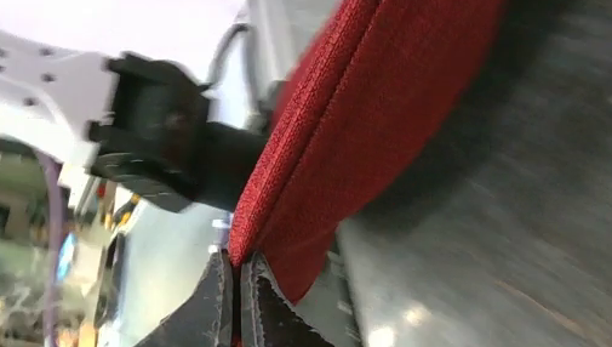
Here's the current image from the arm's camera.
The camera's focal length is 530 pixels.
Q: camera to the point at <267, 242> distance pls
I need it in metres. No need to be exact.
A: 0.14 metres
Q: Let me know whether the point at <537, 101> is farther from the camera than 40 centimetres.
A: No
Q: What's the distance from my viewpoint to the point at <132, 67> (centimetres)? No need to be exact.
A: 33 centimetres
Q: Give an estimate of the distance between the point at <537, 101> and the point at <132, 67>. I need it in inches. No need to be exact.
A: 9 inches
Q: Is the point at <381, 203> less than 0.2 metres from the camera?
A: No
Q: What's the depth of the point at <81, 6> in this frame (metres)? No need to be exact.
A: 0.60 metres
